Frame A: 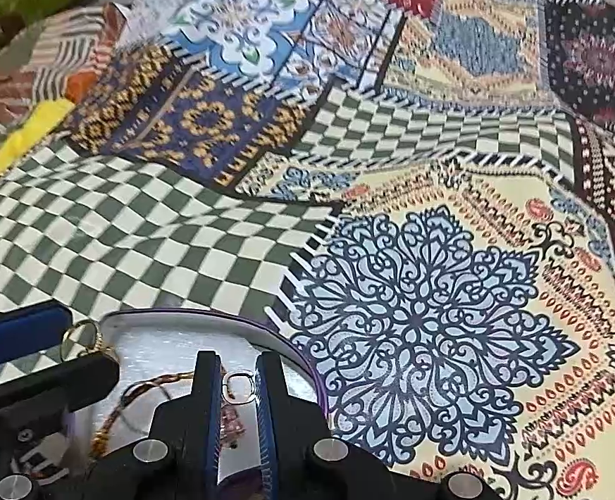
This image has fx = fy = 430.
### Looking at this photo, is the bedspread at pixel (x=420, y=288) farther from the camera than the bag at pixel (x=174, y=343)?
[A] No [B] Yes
[B]

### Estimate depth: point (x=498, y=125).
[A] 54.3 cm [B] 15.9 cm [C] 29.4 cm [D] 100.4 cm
[C]

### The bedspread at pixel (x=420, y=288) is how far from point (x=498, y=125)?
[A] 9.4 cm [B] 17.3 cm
[B]

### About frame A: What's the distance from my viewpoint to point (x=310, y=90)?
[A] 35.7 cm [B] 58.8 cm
[A]

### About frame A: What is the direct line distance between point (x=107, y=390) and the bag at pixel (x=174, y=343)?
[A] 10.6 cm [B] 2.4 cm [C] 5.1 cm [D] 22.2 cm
[C]

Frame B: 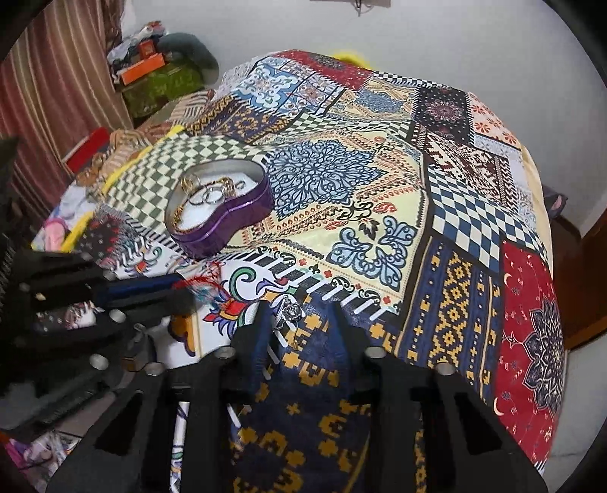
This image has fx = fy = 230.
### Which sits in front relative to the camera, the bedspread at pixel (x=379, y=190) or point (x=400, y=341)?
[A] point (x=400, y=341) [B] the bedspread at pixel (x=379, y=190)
[A]

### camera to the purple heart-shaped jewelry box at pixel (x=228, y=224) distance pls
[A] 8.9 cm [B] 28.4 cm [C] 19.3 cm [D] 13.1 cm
[C]

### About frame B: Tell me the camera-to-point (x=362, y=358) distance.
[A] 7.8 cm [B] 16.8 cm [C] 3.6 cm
[A]

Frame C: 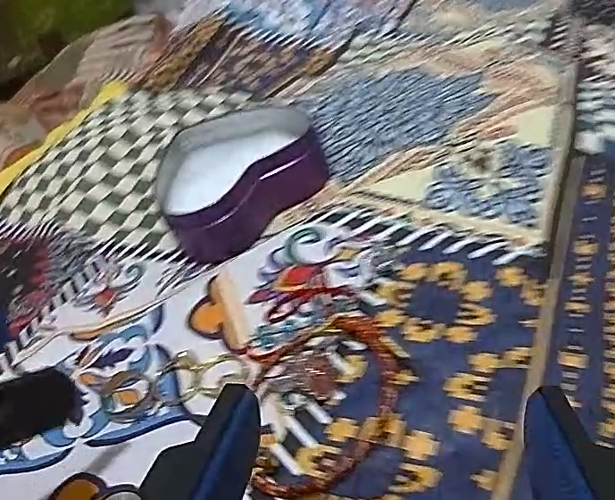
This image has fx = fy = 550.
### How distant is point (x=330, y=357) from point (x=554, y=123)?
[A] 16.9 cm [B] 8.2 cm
[A]

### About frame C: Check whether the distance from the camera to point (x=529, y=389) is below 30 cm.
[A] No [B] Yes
[B]

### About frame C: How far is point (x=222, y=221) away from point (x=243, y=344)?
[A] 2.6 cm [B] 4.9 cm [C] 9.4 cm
[C]

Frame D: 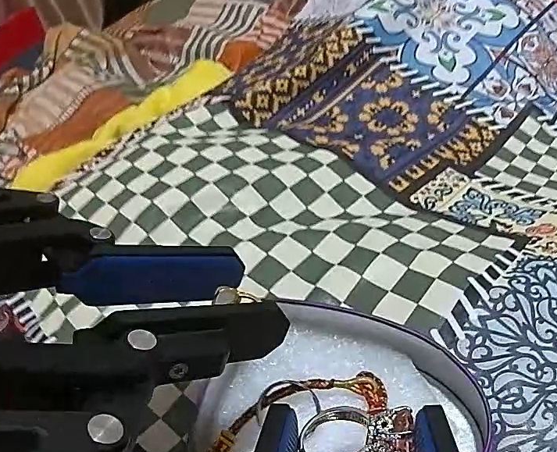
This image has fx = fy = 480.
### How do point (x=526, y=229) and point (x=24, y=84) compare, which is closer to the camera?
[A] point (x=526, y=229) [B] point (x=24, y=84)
[A]

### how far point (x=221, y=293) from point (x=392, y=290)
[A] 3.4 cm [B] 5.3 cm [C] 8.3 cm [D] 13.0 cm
[C]

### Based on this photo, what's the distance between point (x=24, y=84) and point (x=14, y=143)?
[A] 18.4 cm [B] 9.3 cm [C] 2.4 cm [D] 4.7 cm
[A]

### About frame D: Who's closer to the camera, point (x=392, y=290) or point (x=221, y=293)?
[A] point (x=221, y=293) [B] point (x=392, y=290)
[A]

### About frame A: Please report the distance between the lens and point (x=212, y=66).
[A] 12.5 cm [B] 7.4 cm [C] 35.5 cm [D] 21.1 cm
[C]

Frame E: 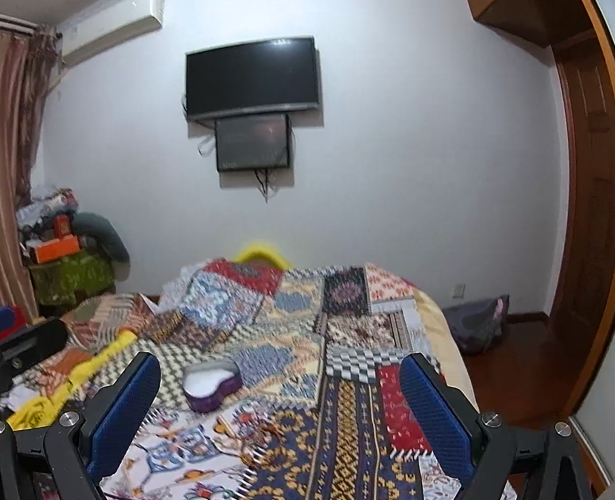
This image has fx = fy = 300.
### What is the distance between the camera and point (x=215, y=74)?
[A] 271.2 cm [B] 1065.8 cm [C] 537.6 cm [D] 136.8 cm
[D]

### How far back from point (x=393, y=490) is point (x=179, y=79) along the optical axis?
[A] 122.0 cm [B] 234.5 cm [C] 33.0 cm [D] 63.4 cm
[A]

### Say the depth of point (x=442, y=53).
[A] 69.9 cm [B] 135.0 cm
[B]

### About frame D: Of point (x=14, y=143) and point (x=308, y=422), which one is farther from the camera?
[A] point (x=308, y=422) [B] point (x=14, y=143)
[B]

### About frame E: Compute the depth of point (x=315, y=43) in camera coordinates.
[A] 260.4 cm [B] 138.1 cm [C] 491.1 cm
[B]

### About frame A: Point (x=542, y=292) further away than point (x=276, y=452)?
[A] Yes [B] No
[A]

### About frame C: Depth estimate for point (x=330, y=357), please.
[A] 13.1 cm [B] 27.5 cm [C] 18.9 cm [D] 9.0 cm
[C]

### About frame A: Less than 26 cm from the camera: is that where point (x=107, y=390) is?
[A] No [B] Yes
[B]

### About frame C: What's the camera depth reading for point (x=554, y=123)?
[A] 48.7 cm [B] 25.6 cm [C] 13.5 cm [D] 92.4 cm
[B]

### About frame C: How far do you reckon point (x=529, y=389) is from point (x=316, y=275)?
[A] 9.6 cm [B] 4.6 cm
[A]

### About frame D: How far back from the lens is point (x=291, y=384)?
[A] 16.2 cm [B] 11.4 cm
[A]

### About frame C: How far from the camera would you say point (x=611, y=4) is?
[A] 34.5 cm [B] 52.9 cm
[B]

